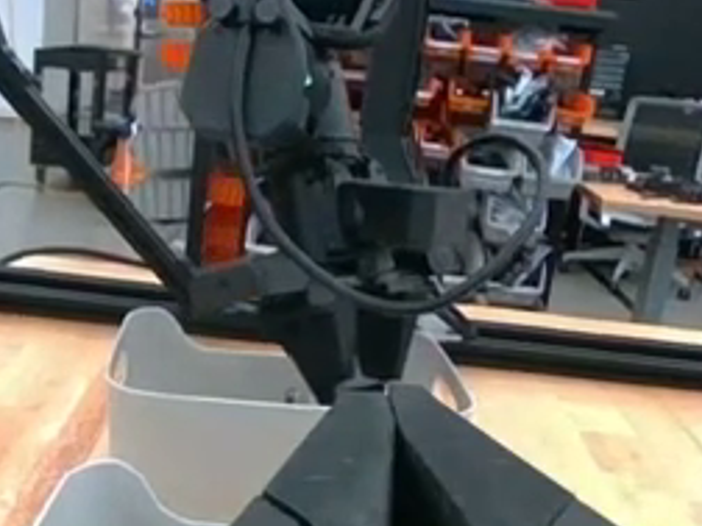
Range to the surface at (213, 480)? Answer: 445 millimetres
Range to the surface at (516, 93)? Answer: 2170 millimetres
Range to the surface at (611, 104)? Answer: 3644 millimetres
